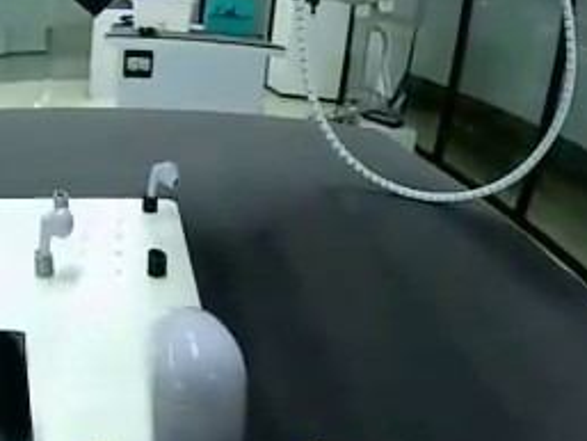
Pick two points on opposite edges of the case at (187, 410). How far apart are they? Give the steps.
Real size ≈ 2.0 cm
Edge pixels: (154, 410), (245, 410)
Size in the image = 245 - 154 = 91 px
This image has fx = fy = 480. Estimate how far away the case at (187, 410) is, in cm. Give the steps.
Distance from the camera = focal length · real size / size in the image = 480 · 2.0 / 91 = 10.5 cm
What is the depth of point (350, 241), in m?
0.330
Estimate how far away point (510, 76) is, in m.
2.382
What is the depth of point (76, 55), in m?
4.358
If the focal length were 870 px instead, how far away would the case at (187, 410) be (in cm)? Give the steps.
Distance from the camera = focal length · real size / size in the image = 870 · 2.0 / 91 = 19.1 cm
